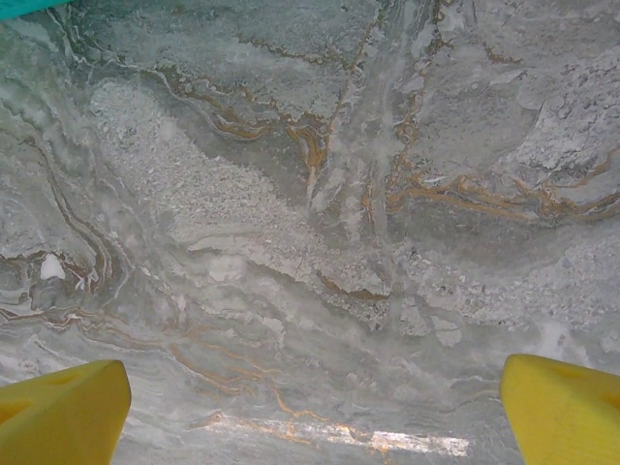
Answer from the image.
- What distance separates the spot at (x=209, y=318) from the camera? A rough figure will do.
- Maybe 0.22 m.
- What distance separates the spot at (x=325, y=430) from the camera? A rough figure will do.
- Maybe 0.20 m.
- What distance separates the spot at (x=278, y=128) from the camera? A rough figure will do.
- Maybe 0.21 m.
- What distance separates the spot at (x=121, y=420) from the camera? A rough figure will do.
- Maybe 0.09 m.
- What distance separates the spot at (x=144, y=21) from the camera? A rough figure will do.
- Maybe 0.24 m.
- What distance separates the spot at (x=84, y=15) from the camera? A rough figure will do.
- Maybe 0.25 m.
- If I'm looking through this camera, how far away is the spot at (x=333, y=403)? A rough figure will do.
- 0.20 m.
